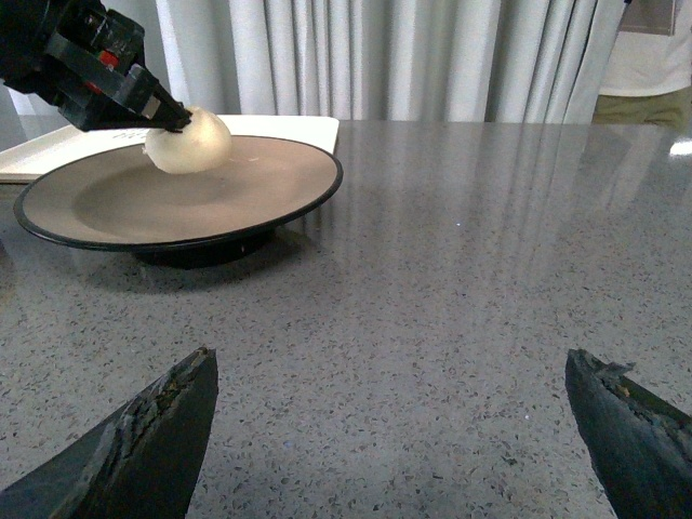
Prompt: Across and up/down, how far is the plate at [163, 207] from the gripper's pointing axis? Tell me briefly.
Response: Move the gripper 16.4 cm left and 7.0 cm down.

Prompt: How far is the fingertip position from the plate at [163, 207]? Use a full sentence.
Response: Measured at the fingertips, my distance to the plate at [163, 207] is 31.7 cm.

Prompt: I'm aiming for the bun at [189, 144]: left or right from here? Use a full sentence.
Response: Relative to the end effector, the bun at [189, 144] falls on the left.

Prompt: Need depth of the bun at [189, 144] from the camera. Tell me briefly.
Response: The bun at [189, 144] is at a depth of 34.1 cm.

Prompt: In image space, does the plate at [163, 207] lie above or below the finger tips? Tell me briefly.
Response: The plate at [163, 207] appears above the finger tips in the photo.

